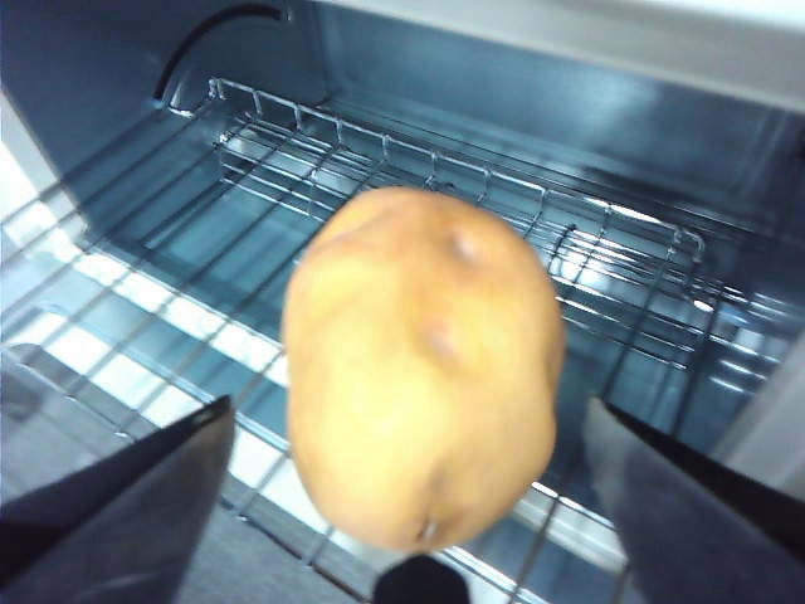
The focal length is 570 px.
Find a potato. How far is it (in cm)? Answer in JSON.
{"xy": [425, 368], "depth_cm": 10.9}
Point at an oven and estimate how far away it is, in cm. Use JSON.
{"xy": [527, 88], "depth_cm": 30.3}
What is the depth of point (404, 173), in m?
0.33
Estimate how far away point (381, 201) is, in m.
0.14
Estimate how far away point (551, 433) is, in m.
0.12
